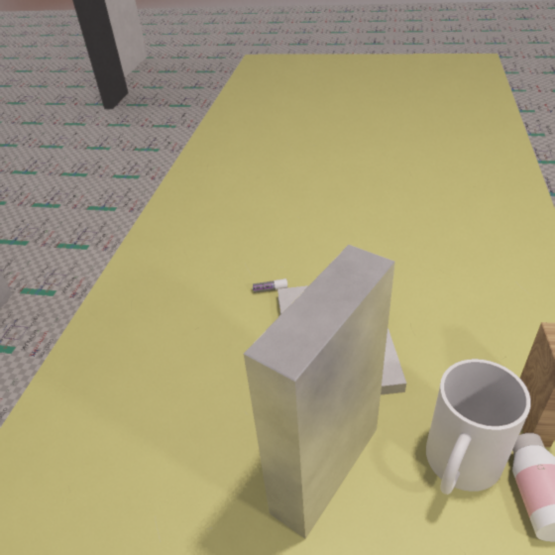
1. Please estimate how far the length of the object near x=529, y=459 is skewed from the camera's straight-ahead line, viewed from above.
About 3 deg
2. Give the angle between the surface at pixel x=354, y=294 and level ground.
About 0 deg
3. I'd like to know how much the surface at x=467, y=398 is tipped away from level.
About 90 deg
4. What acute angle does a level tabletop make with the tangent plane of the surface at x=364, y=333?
About 90 deg
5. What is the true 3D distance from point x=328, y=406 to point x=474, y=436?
About 149 mm
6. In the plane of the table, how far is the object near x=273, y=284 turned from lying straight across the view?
About 8 deg
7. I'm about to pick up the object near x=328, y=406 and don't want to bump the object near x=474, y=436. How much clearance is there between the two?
About 55 mm
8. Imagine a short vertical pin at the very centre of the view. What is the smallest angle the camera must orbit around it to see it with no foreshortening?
About 41 deg
